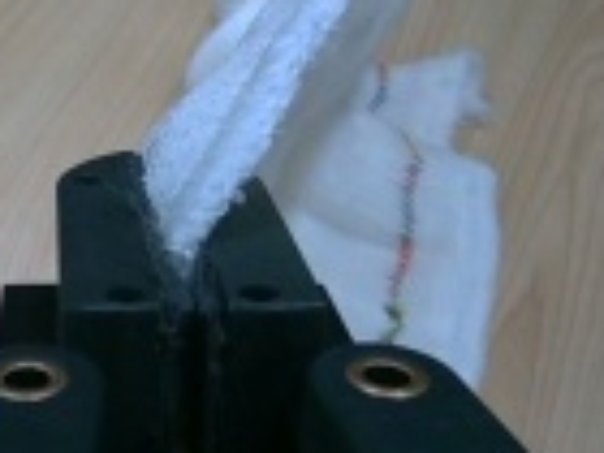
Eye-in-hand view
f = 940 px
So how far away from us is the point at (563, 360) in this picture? 27.1 centimetres.
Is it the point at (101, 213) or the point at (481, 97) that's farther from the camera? The point at (481, 97).
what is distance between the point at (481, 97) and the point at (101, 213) 26.3 centimetres.
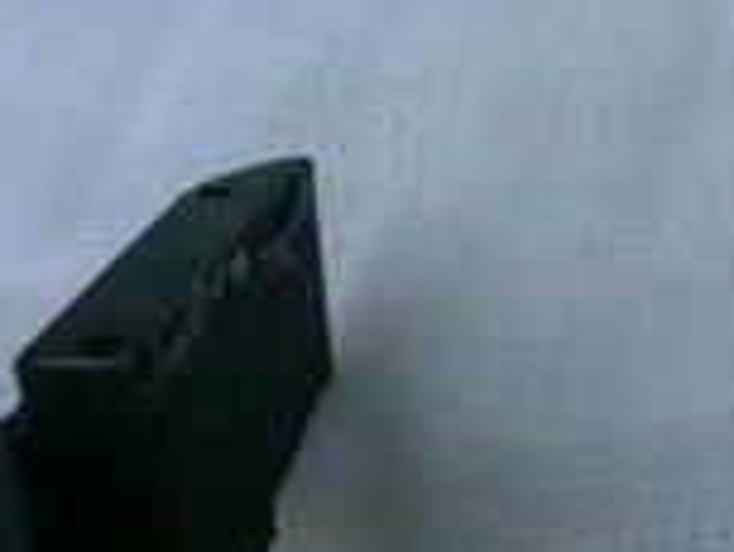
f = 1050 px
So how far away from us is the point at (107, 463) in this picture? 7.3 centimetres.
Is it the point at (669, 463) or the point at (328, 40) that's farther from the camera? The point at (328, 40).
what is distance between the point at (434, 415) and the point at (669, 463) 2.2 centimetres.
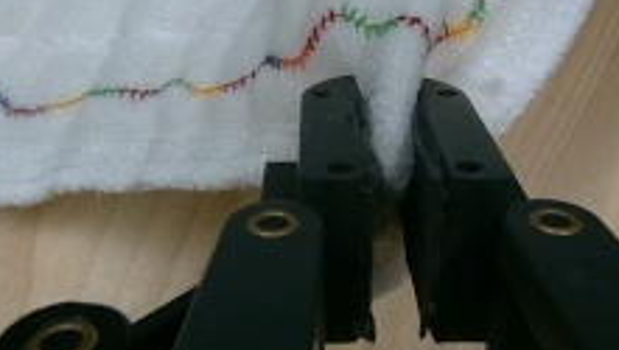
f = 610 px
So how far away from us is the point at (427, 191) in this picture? 8.9 centimetres.
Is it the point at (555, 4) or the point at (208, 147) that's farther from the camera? The point at (208, 147).
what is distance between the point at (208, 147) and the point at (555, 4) 8.7 centimetres.
